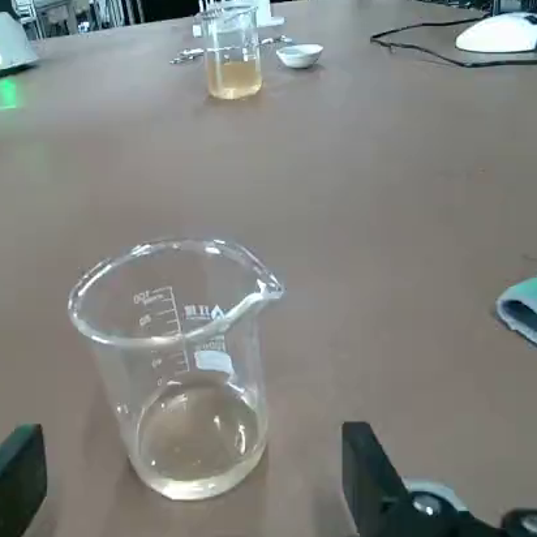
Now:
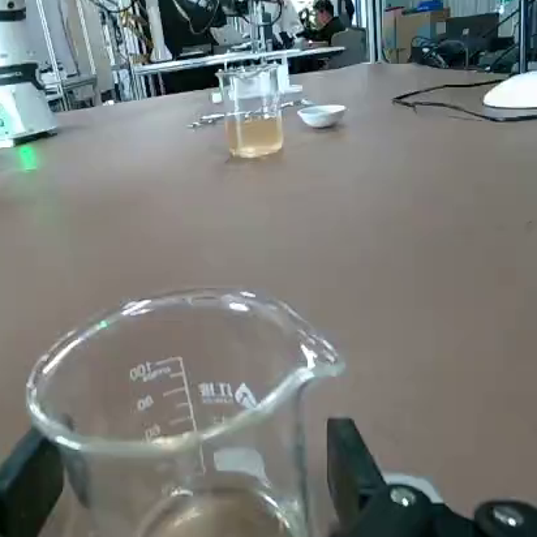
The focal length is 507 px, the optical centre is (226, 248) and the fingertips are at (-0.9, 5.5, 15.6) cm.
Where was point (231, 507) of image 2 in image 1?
[209, 395]
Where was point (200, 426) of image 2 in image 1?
[184, 332]
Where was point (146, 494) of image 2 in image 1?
[148, 383]
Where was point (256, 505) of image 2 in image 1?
[227, 392]
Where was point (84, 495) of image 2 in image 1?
[106, 379]
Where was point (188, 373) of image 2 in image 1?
[176, 298]
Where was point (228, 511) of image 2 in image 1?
[207, 398]
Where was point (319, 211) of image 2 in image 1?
[291, 156]
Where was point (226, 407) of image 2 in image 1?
[203, 321]
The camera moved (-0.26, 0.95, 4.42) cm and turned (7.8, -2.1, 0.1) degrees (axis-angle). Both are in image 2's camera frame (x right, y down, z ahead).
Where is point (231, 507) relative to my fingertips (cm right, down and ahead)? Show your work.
Same point in image 1: (209, 395)
Lens distortion: small
Without the rotation = (209, 395) rotated by (-7.8, 2.1, -0.1) degrees = (228, 473)
Shift in y = 473 - 507 = -34 px
Pixels from centre = 473 - 248 = 225 px
Depth = (focal length * move down - pixels from centre * move ahead) / shift = (507 * 0.95 - 225 * 4.42) / (-34) = (481.65 - 994.5) / (-34) = -512.85 / (-34) = 15.1 cm
Right of the camera = (x - centre x) * depth / focal length = (231 - 226) * 15.1 / 507 = 0.1 cm
Down from the camera = (y - centre y) * depth / focal length = (507 - 248) * 15.1 / 507 = 7.7 cm
From the fingertips = (right, down, depth) - fingertips = (0.1, 7.7, 15.1) - (-0.9, 5.5, 15.6) = (1.0, 2.2, -0.5) cm
Would the fingertips close on that exact spot? no
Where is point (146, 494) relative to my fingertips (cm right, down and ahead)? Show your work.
Same point in image 1: (148, 383)
Lens distortion: small
Without the rotation = (148, 383) rotated by (-7.8, 2.1, -0.1) degrees = (164, 459)
Shift in y = 459 - 494 = -35 px
Pixels from centre = 459 - 248 = 211 px
Depth = (focal length * move down - pixels from centre * move ahead) / shift = (507 * 0.95 - 211 * 4.42) / (-35) = (481.65 - 932.62) / (-35) = -450.97 / (-35) = 12.9 cm
Right of the camera = (x - centre x) * depth / focal length = (146 - 226) * 12.9 / 507 = -2.0 cm
Down from the camera = (y - centre y) * depth / focal length = (494 - 248) * 12.9 / 507 = 6.3 cm
From the fingertips = (right, down, depth) - fingertips = (-2.0, 6.3, 12.9) - (-0.9, 5.5, 15.6) = (-1.1, 0.8, -2.7) cm
Would the fingertips close on that exact spot? maybe
